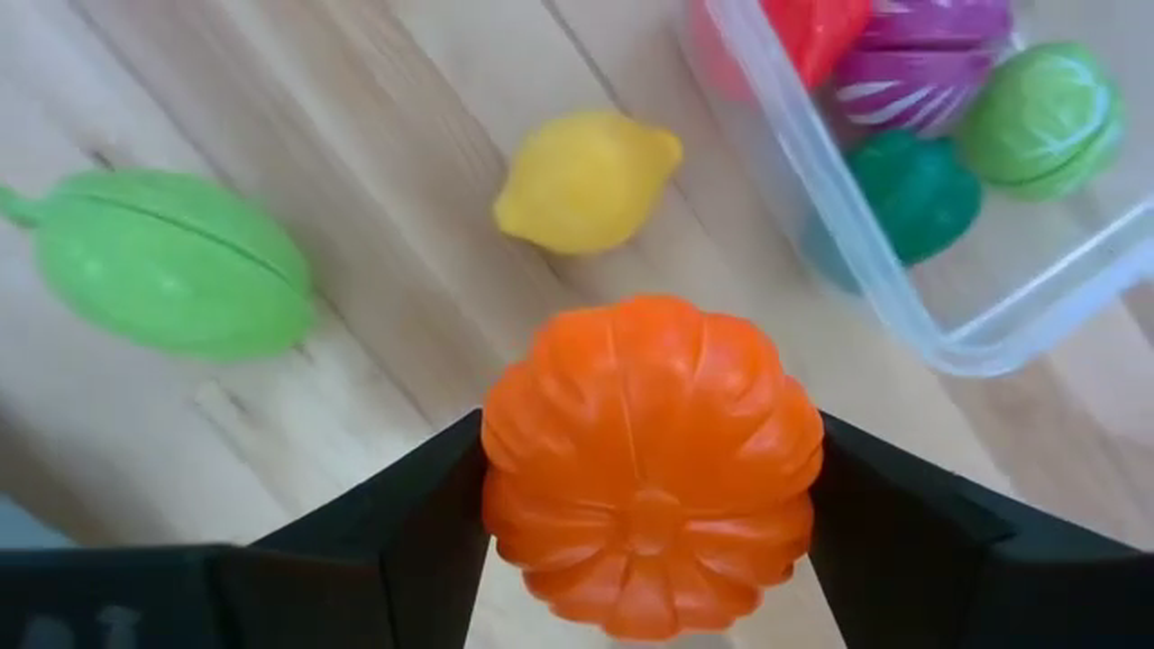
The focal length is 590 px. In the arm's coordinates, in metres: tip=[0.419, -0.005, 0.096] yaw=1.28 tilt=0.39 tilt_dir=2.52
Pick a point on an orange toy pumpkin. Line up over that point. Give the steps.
Orange toy pumpkin: at (651, 433)
Going straight down, the gripper lands at: (637, 432)
Gap right in the image ≈ -0.006 m, after correcting for the viewing angle (in raw pixels, the point is right of the landing spot)
Gap up in the image ≈ 0.006 m
Image right, in the arm's axes = (cos(yaw), sin(yaw)) = (cos(1.28), sin(1.28)) = (0.287, 0.958)
Image up, in the arm's axes = (-sin(yaw), cos(yaw)) = (-0.958, 0.287)
Move = gap right × image right + gap up × image up = -0.006 × (0.287, 0.958) + 0.006 × (-0.958, 0.287) = (-0.007, -0.004) m
Target = tip + move = (0.419, -0.005) + (-0.007, -0.004) = (0.412, -0.009) m
Distance to move = √((-0.007)² + (-0.004)²) = 0.008 m
Lined up already (within 0.02 m)? 0.008 < 0.02, so yes
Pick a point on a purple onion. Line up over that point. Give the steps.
Purple onion: at (907, 91)
Going straight down, the gripper lands at: (637, 432)
Gap right in the image ≈ 0.103 m
Gap up in the image ≈ 0.096 m
Image right, in the arm's axes = (cos(yaw), sin(yaw)) = (cos(1.28), sin(1.28)) = (0.287, 0.958)
Image up, in the arm's axes = (-sin(yaw), cos(yaw)) = (-0.958, 0.287)
Move = gap right × image right + gap up × image up = 0.103 × (0.287, 0.958) + 0.096 × (-0.958, 0.287) = (-0.062, 0.126) m
Target = tip + move = (0.419, -0.005) + (-0.062, 0.126) = (0.357, 0.121) m
Distance to move = √((-0.062)² + 0.126²) = 0.140 m
Lined up already (within 0.02 m)? 0.140 ≥ 0.02, so no
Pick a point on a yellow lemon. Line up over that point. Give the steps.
Yellow lemon: at (595, 163)
Going straight down, the gripper lands at: (637, 432)
Gap right in the image ≈ 0.001 m
Gap up in the image ≈ 0.068 m
Image right, in the arm's axes = (cos(yaw), sin(yaw)) = (cos(1.28), sin(1.28)) = (0.287, 0.958)
Image up, in the arm's axes = (-sin(yaw), cos(yaw)) = (-0.958, 0.287)
Move = gap right × image right + gap up × image up = 0.001 × (0.287, 0.958) + 0.068 × (-0.958, 0.287) = (-0.065, 0.020) m
Target = tip + move = (0.419, -0.005) + (-0.065, 0.020) = (0.354, 0.015) m
Distance to move = √((-0.065)² + 0.020²) = 0.068 m
Lined up already (within 0.02 m)? 0.068 ≥ 0.02, so no
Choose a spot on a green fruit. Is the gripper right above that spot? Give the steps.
Green fruit: at (170, 262)
Going straight down, the gripper lands at: (637, 432)
Gap right in the image ≈ -0.107 m
Gap up in the image ≈ 0.038 m
Image right, in the arm's axes = (cos(yaw), sin(yaw)) = (cos(1.28), sin(1.28)) = (0.287, 0.958)
Image up, in the arm's axes = (-sin(yaw), cos(yaw)) = (-0.958, 0.287)
Move = gap right × image right + gap up × image up = -0.107 × (0.287, 0.958) + 0.038 × (-0.958, 0.287) = (-0.067, -0.092) m
Target = tip + move = (0.419, -0.005) + (-0.067, -0.092) = (0.352, -0.097) m
Distance to move = √((-0.067)² + (-0.092)²) = 0.114 m
Lined up (within 0.02 m)? 0.114 ≥ 0.02, so no
